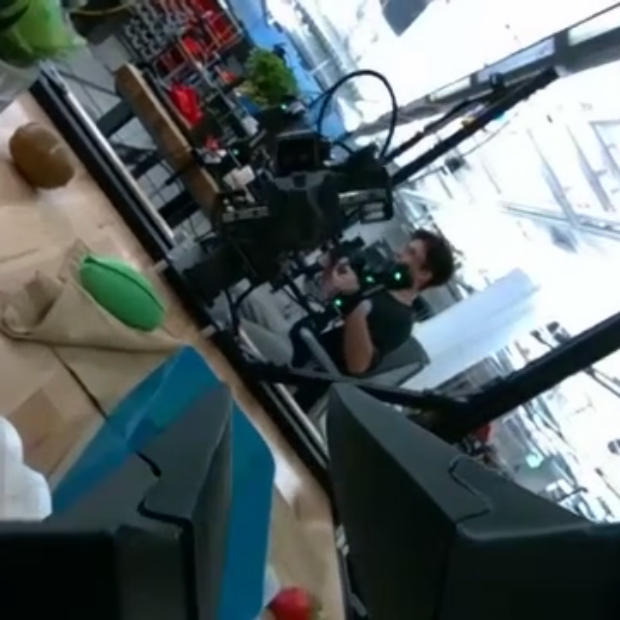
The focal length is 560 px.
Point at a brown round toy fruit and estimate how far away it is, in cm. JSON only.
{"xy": [40, 155], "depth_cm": 52.2}
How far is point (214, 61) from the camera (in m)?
4.52
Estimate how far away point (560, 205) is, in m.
3.89
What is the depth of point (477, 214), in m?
4.17
